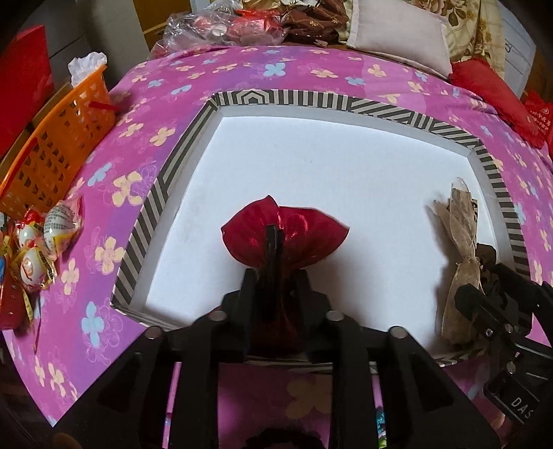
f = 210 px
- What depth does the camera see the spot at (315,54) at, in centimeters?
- roughly 35.2 centimeters
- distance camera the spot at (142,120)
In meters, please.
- roughly 0.266 meters
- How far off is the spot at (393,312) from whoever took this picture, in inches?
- roughly 4.7 inches
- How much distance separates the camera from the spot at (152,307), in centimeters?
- roughly 13.3 centimeters
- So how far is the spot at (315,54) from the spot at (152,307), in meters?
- roughly 0.527 meters
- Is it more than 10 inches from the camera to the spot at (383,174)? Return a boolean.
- false
